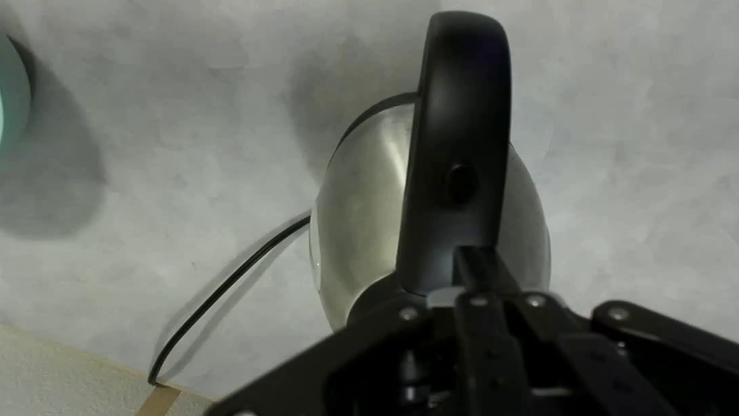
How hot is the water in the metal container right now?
I can't tell from a photo.

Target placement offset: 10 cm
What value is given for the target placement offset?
10 cm

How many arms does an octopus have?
An octopus has eight arms.

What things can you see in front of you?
I can see a silver kettle with a black handle, a black cord, part of a teal object at the left edge, and my black gripper on a pale surface.

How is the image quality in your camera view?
The image is a bit soft and grainy, with muted lighting and soft shadows.

What distance is pixel (409, 166) from the camera at? Use a full sentence.
Measured from the camera, pixel (409, 166) is 21.4 centimeters away.

What is the true 3D distance from the point located at (462, 183) to pixel (118, 223)? Use a full sentence.
The distance from the point located at (462, 183) to pixel (118, 223) is 39.3 centimeters.

